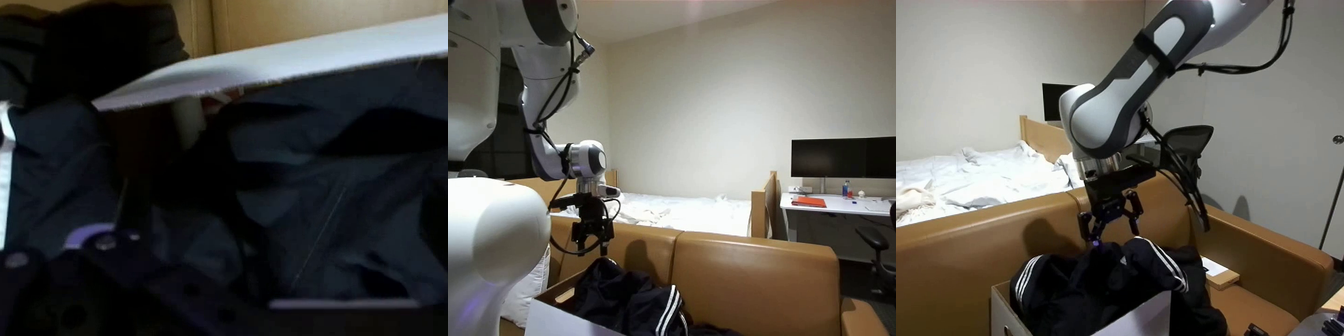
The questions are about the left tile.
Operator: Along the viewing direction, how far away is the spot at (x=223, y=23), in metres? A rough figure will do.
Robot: 0.59
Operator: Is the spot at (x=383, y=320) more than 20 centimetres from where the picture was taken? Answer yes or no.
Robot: No.
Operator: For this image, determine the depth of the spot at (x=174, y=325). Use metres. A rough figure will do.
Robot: 0.09
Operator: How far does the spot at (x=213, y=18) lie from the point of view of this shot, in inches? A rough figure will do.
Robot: 24
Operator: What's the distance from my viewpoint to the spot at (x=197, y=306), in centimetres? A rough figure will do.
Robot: 9
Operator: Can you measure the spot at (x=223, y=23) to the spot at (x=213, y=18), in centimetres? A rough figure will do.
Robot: 2
